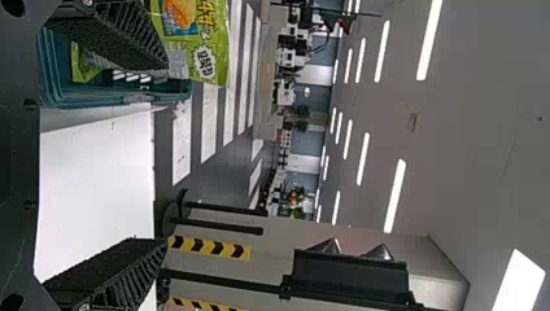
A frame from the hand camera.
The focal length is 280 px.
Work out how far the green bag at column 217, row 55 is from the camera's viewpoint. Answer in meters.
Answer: 0.447 m
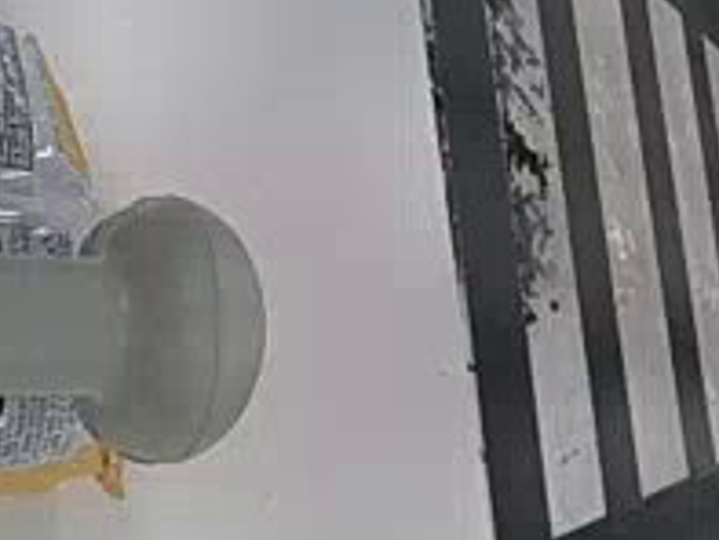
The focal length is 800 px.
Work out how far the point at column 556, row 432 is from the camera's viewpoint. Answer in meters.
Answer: 2.451 m
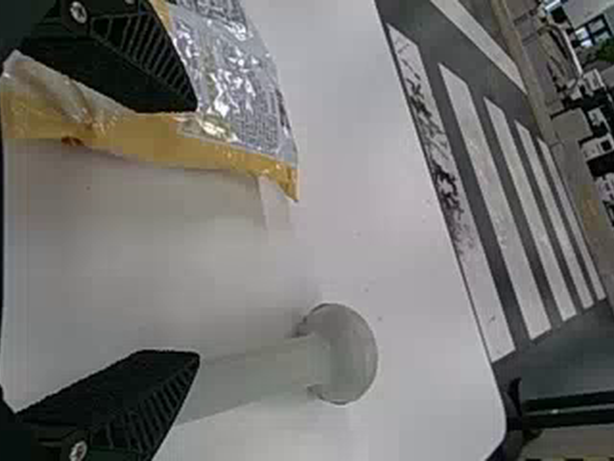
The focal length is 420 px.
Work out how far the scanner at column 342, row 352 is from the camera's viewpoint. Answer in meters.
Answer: 0.272 m
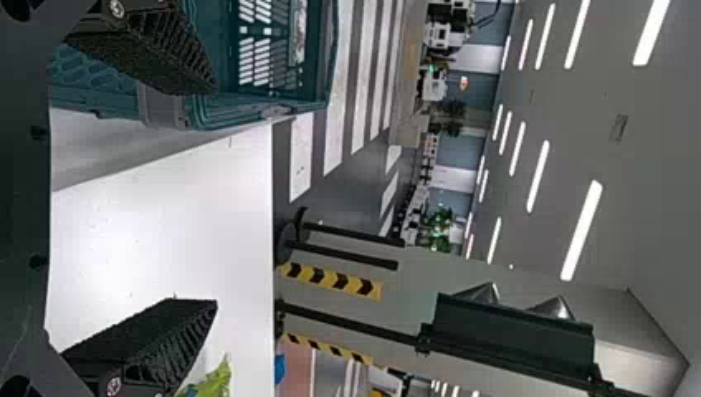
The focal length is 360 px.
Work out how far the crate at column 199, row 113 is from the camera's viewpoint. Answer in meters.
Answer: 0.250 m
